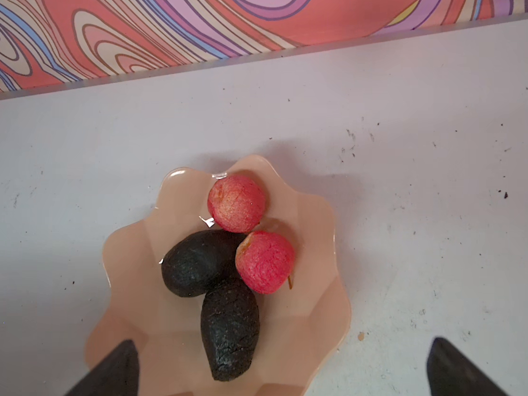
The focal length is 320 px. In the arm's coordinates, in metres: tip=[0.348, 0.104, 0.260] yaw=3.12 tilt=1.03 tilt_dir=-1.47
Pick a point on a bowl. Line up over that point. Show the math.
Bowl: at (299, 383)
Going straight down, the gripper lands at: (329, 373)
Error right in the image ≈ -0.022 m
Error up in the image ≈ -0.006 m
Image right, in the arm's axes = (cos(yaw), sin(yaw)) = (cos(3.12), sin(3.12)) = (-1.000, 0.022)
Image up, in the arm's axes = (-sin(yaw), cos(yaw)) = (-0.022, -1.000)
Move = error right × image right + error up × image up = -0.022 × (-1.000, 0.022) + (-0.006) × (-0.022, -1.000) = (0.022, 0.006) m
Target = tip + move = (0.348, 0.104) + (0.022, 0.006) = (0.370, 0.110) m
Length of the move = √(0.022² + 0.006²) = 0.023 m
Lined up to begin with (within 0.02 m)? 0.023 ≥ 0.02, so no
